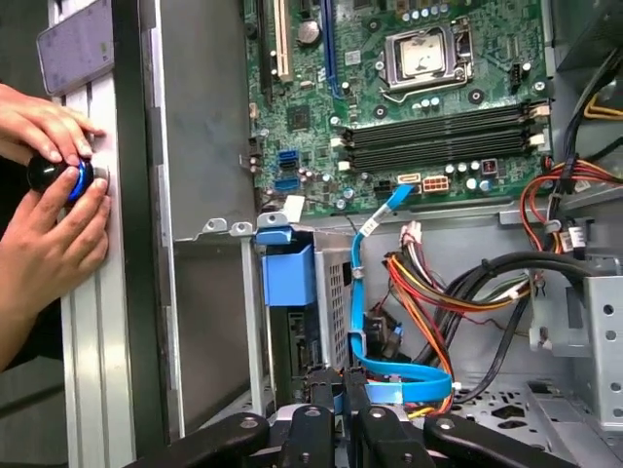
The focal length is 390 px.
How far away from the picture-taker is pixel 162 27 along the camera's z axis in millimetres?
214

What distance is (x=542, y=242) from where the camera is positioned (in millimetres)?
282

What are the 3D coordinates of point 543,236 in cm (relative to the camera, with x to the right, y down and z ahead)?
(17.3, -0.2, 28.4)

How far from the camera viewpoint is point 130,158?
0.687 ft

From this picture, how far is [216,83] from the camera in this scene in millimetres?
320

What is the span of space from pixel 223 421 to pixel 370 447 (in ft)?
0.136

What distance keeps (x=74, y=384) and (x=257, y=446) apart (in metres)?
0.449

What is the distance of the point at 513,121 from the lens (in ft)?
0.955

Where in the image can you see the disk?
[310, 293]

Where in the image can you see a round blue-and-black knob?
[44, 175]

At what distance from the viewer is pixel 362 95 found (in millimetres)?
332

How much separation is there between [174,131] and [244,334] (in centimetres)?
17.3

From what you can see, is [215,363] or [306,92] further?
[306,92]

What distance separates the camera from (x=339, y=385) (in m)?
0.155

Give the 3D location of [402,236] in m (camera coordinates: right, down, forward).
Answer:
(0.073, -0.002, 0.309)

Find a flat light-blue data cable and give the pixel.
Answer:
[357, 304]

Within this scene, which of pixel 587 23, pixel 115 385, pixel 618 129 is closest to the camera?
pixel 587 23

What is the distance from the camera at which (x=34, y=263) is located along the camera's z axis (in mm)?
405

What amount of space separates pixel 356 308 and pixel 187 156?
0.160m

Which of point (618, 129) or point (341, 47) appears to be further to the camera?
point (341, 47)
